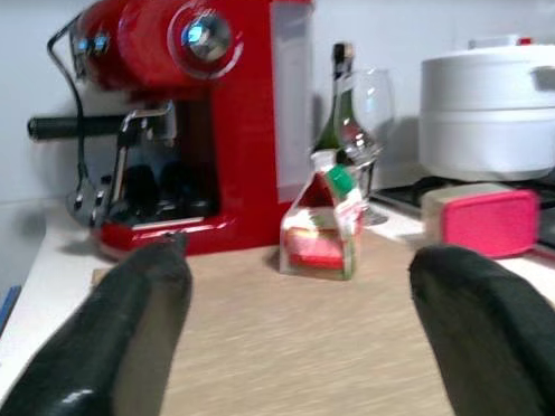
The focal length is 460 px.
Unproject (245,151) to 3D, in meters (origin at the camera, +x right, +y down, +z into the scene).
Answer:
(-0.035, -0.060, 0.490)

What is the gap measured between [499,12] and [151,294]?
996 millimetres

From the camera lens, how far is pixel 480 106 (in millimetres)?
607

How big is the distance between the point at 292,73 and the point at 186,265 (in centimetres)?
43.4

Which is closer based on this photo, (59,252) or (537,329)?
(537,329)

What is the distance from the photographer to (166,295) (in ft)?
0.265

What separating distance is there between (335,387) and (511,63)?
19.90 inches

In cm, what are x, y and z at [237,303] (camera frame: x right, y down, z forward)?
(-3.4, 8.0, 37.6)

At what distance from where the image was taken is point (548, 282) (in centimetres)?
40.6

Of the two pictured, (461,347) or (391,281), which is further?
(391,281)

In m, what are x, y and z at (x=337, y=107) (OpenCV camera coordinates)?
(0.086, -0.145, 0.667)

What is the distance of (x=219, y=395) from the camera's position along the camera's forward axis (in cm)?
26.1

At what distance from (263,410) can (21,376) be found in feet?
0.688

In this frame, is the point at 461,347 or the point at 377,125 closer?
the point at 461,347

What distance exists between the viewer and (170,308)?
3.32 inches

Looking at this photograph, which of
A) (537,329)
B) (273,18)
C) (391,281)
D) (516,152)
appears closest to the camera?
(537,329)

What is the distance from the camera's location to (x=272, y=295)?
1.277 feet

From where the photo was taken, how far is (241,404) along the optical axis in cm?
25.2

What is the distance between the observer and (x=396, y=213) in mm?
665

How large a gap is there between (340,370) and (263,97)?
30.3cm

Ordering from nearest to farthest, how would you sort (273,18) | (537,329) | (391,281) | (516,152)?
(537,329) → (391,281) → (273,18) → (516,152)

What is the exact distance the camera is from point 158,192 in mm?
631

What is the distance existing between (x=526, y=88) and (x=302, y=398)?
521 millimetres
